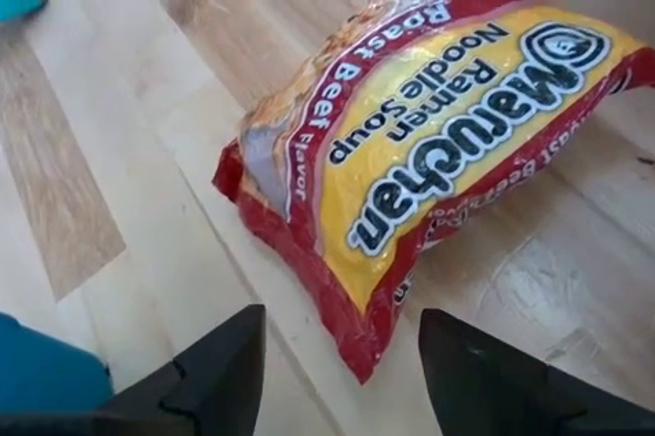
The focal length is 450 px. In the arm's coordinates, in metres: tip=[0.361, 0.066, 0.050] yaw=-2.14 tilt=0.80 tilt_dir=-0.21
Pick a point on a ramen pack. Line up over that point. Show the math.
Ramen pack: pixel (435, 165)
Going straight down, the gripper lands at: (364, 339)
Offset right in the image: about 0.026 m
Offset up in the image: about 0.043 m
Image right, in the arm's axes = (cos(yaw), sin(yaw)) = (cos(-2.14), sin(-2.14)) = (-0.539, -0.842)
Image up, in the arm's axes = (-sin(yaw), cos(yaw)) = (0.842, -0.539)
Move = offset right * image right + offset up * image up = 0.026 * (-0.539, -0.842) + 0.043 * (0.842, -0.539) = (0.022, -0.045) m
New position = tip + move = (0.361, 0.066) + (0.022, -0.045) = (0.383, 0.021) m
Length of the move = sqrt(0.022^2 + (-0.045)^2) = 0.050 m
Lined up to begin with (within 0.02 m)? 0.050 >= 0.02, so no
